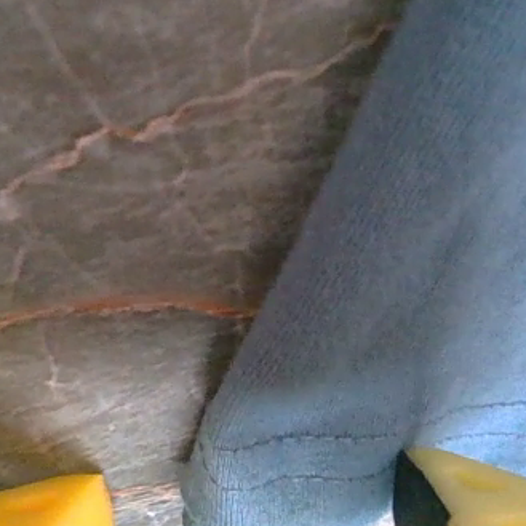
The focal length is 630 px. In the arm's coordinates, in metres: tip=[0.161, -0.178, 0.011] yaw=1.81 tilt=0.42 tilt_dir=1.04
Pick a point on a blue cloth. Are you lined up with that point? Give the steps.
Blue cloth: at (517, 285)
Where the gripper would land: (249, 480)
Error right in the image: about 0.036 m
Error up in the image: about 0.030 m
Image right, in the arm's axes = (cos(yaw), sin(yaw)) = (cos(1.81), sin(1.81)) = (-0.237, 0.972)
Image up, in the arm's axes = (-sin(yaw), cos(yaw)) = (-0.972, -0.237)
Move = error right * image right + error up * image up = 0.036 * (-0.237, 0.972) + 0.030 * (-0.972, -0.237) = (-0.038, 0.028) m
New position = tip + move = (0.161, -0.178) + (-0.038, 0.028) = (0.123, -0.150) m
Distance to move = sqrt((-0.038)^2 + 0.028^2) = 0.047 m
Lined up (within 0.02 m)? 0.047 >= 0.02, so no
